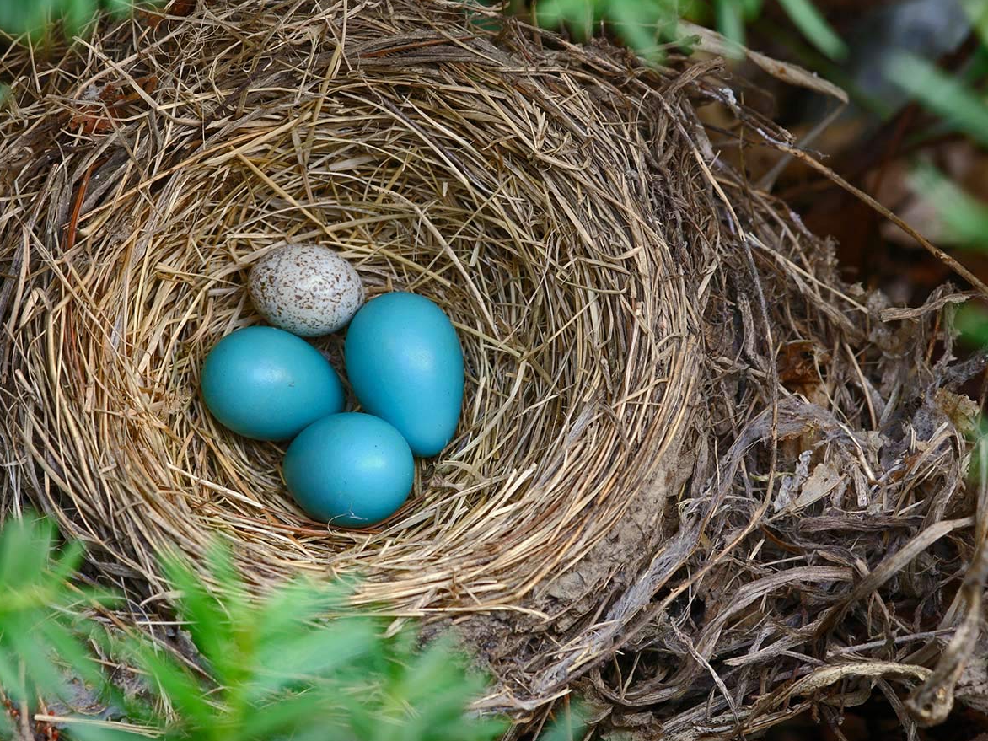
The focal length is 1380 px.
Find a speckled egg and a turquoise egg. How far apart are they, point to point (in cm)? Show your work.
Speckled egg: at (305, 288), depth ~ 23.6 cm
Turquoise egg: at (407, 367), depth ~ 23.2 cm
Gap across the image ~ 2.2 cm
Depth gap = 23.6 - 23.2 = 0.4 cm
Total distance = sqrt(gap across the image**2 + depth gap**2) = sqrt(2.2**2 + 0.4**2) = 2.2 cm
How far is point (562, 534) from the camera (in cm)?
20.7
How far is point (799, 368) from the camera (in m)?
0.221
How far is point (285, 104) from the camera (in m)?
0.224
